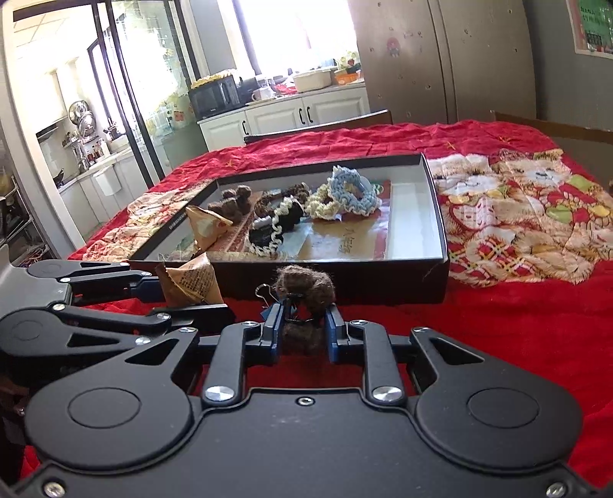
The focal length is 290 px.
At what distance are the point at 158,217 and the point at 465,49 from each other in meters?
1.400

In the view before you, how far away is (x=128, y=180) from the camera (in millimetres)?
2386

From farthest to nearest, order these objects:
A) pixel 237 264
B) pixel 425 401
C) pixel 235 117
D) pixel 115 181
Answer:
pixel 115 181, pixel 235 117, pixel 237 264, pixel 425 401

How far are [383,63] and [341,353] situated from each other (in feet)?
4.625

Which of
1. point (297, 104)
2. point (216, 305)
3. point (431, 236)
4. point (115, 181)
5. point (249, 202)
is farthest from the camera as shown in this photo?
point (115, 181)

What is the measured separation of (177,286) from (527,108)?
5.205 ft

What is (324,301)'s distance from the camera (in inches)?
5.26

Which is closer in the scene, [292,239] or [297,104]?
[292,239]

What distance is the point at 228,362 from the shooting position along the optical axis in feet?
0.225

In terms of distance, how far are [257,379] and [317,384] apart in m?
0.042

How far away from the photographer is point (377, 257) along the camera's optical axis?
0.240 meters

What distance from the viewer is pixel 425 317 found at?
18.1 centimetres

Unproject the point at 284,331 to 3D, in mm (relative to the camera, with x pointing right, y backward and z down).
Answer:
(-9, -125, 41)

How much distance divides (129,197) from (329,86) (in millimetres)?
2219

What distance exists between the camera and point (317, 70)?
1.669m

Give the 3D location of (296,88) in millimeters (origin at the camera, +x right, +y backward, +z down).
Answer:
(-62, -1804, -1072)

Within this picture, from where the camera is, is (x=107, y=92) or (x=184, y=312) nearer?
(x=184, y=312)

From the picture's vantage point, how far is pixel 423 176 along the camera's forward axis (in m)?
0.328

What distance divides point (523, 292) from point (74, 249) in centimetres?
173.0

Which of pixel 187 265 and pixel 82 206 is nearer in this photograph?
pixel 187 265

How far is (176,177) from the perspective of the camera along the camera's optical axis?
2.221ft

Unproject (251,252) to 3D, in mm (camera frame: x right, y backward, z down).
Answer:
(-55, -289, 11)

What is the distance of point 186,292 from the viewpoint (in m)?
0.164
